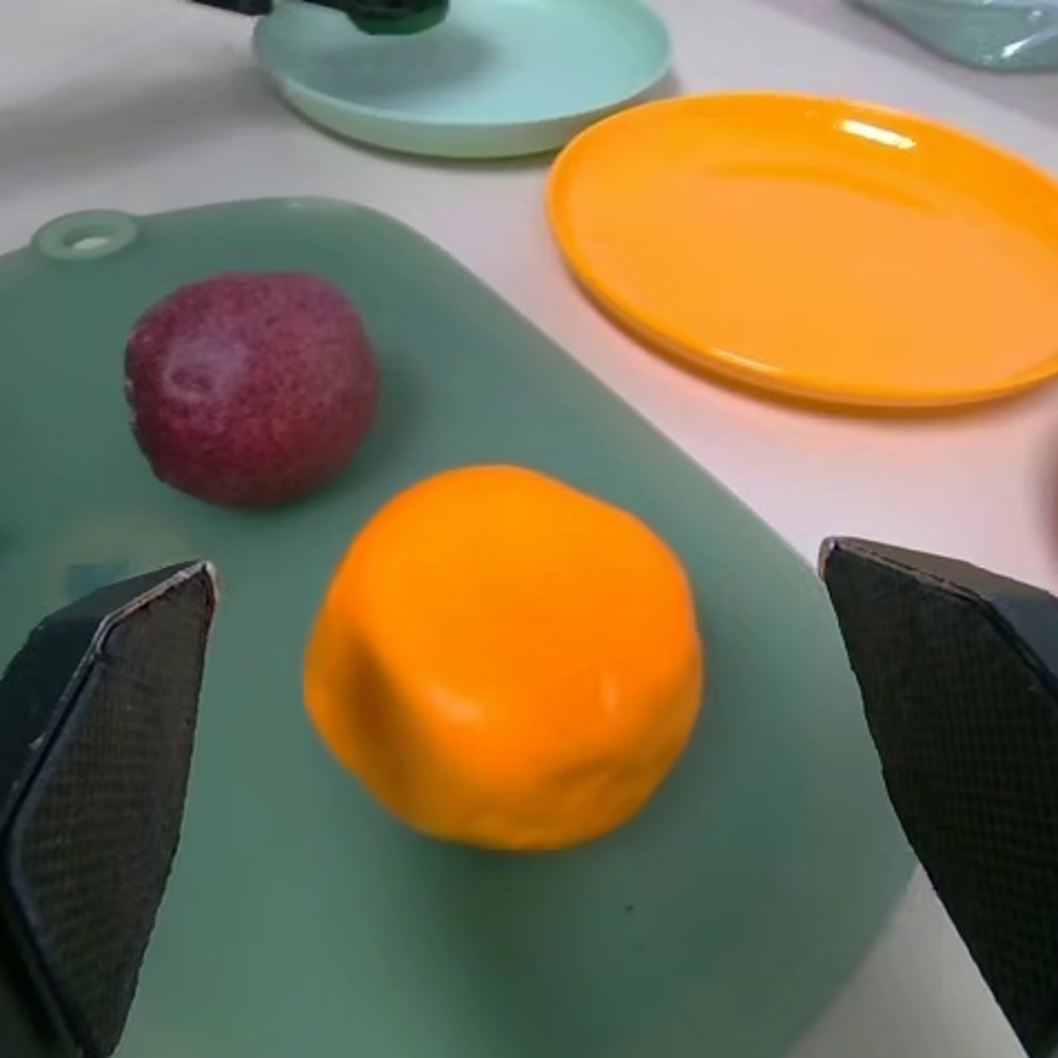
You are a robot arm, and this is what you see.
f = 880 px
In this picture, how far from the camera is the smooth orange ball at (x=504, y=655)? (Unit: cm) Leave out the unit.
13.9
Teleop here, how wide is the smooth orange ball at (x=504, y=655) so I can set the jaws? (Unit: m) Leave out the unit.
0.068
